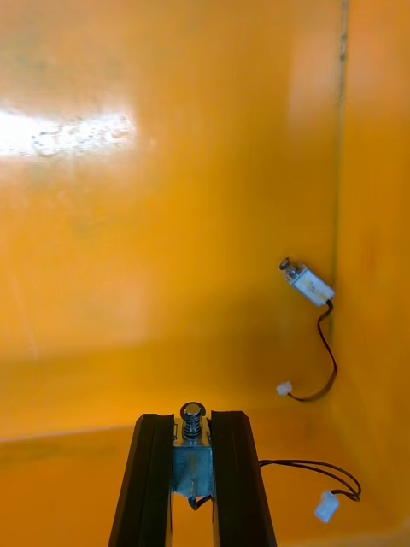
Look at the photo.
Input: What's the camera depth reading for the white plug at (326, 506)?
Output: 14.2 cm
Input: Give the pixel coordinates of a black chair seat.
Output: black chair seat not found
